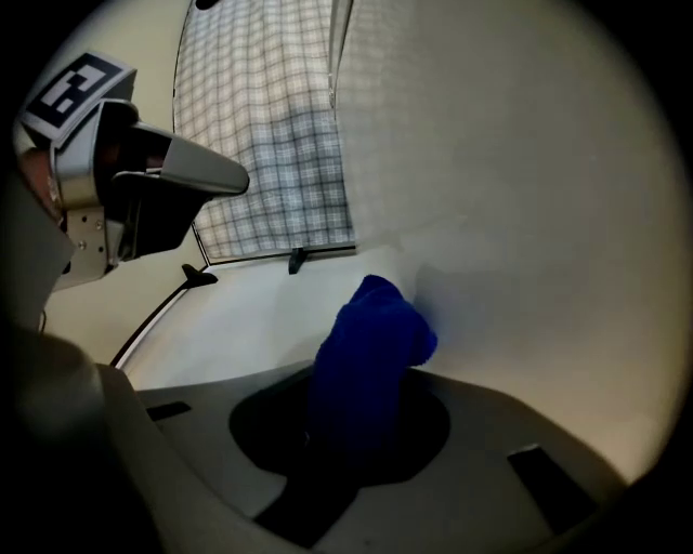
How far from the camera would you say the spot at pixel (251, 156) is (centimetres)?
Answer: Approx. 42.1 cm.
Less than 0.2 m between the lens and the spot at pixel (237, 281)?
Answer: No.
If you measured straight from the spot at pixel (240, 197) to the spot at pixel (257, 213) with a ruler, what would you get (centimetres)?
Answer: Approx. 9.0 cm.
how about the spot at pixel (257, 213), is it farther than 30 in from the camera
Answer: No.
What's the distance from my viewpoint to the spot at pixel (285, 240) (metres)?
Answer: Approx. 0.563 m.
